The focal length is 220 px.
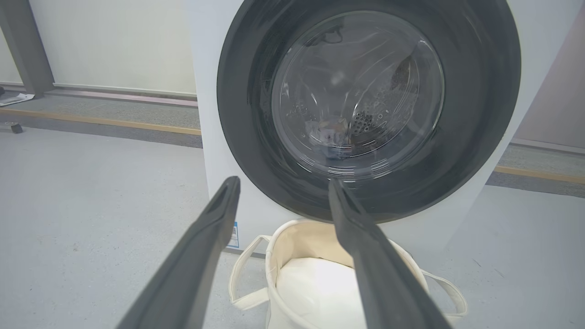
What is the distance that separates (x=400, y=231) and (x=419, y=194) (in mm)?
150

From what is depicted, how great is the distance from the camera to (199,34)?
334 millimetres

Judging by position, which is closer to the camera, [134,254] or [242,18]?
[242,18]

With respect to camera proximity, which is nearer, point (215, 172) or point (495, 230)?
point (215, 172)

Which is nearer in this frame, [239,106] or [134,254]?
[239,106]

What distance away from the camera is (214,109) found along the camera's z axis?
389 mm

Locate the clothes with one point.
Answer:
(329, 134)

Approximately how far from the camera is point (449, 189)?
0.400 metres

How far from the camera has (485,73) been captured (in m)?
0.317

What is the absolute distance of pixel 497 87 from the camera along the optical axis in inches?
12.54

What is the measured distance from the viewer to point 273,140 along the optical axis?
423 millimetres

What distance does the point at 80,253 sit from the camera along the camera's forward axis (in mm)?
587

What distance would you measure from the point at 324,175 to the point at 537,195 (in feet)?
3.990

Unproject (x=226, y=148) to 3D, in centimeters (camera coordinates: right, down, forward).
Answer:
(-13.3, -2.2, 43.7)

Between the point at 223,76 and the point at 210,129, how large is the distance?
11.5 cm

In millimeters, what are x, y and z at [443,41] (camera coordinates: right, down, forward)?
(213, -170, 315)

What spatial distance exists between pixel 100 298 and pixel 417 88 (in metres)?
0.811

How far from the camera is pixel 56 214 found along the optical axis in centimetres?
69.7
